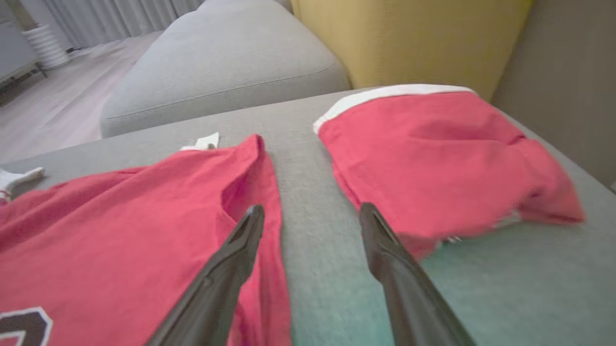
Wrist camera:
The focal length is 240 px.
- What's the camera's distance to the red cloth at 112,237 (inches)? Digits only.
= 6.9
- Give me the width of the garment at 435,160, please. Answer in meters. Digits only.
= 0.156
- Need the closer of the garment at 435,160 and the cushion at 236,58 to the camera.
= garment
